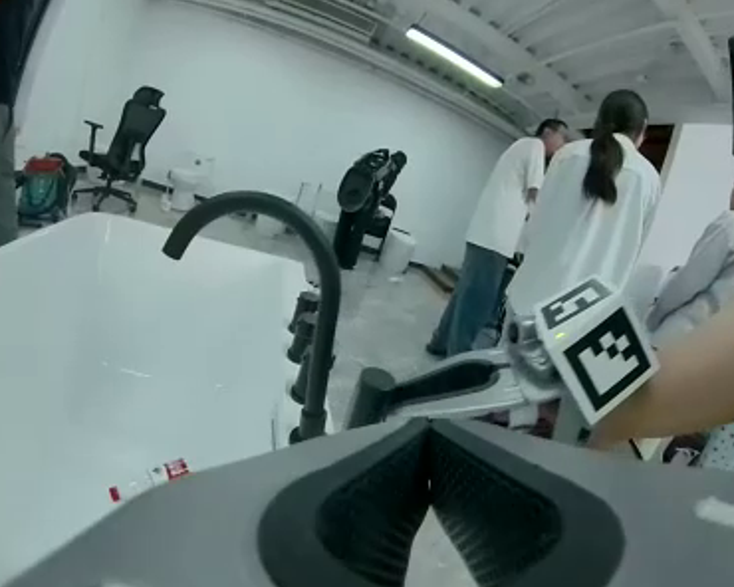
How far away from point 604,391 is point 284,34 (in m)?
4.388

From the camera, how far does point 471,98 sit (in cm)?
343.2

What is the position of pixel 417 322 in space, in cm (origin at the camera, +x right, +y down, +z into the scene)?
(41.9, 24.5, 247.6)

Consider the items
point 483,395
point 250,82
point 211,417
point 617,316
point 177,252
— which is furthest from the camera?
point 250,82

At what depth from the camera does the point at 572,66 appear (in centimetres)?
201.4

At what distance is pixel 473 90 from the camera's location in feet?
11.325

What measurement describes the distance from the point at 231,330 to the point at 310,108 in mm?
3510

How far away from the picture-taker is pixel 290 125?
11.207 ft

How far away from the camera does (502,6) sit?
1.719 meters

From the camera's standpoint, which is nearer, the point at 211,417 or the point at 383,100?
the point at 211,417

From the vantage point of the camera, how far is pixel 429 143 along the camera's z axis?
3762 millimetres

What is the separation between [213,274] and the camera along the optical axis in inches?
33.53

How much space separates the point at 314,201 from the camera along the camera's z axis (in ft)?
12.511

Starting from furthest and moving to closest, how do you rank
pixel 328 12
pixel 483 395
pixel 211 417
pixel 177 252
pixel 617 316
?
pixel 328 12 → pixel 211 417 → pixel 177 252 → pixel 483 395 → pixel 617 316

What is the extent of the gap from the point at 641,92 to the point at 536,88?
3.561 feet

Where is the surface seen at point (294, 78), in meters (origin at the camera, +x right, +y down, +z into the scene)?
(-0.973, -2.604, 3.179)

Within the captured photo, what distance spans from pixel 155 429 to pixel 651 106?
376.7 centimetres

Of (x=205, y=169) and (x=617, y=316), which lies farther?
(x=205, y=169)

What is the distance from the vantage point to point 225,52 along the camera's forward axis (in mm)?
2899

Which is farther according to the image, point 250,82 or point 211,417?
point 250,82

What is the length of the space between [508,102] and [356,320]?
362.9 cm

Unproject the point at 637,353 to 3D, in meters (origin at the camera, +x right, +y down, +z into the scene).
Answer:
(0.173, 0.043, 0.145)

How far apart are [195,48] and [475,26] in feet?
10.582
